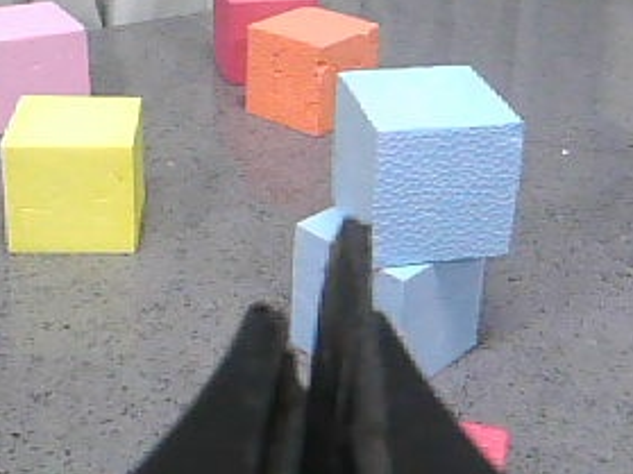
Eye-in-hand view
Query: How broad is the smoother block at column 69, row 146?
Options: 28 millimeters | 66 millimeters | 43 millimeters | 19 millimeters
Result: 66 millimeters
